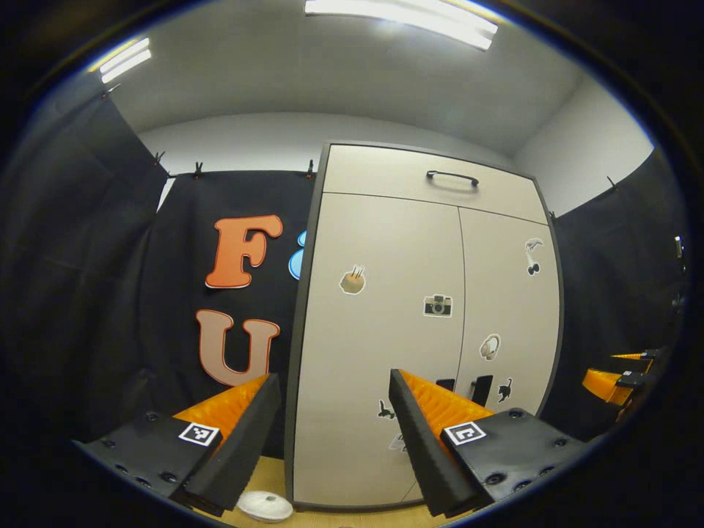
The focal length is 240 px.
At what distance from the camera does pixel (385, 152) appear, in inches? approx. 17.6 inches
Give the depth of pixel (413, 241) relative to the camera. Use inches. approx. 14.8 inches
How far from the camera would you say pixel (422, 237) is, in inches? approx. 14.9 inches
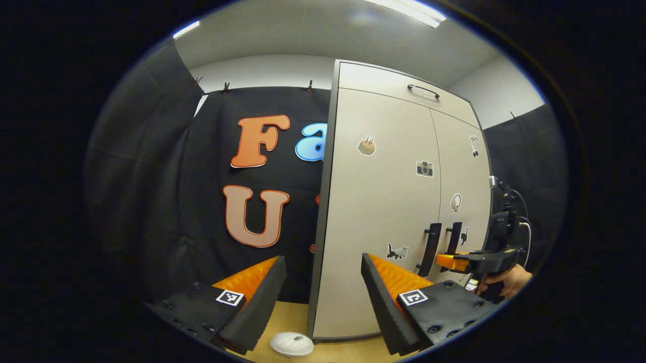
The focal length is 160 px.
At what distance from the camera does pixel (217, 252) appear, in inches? approx. 23.6 inches
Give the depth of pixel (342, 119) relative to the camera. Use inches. approx. 12.3 inches
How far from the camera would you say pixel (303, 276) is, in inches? approx. 25.0 inches
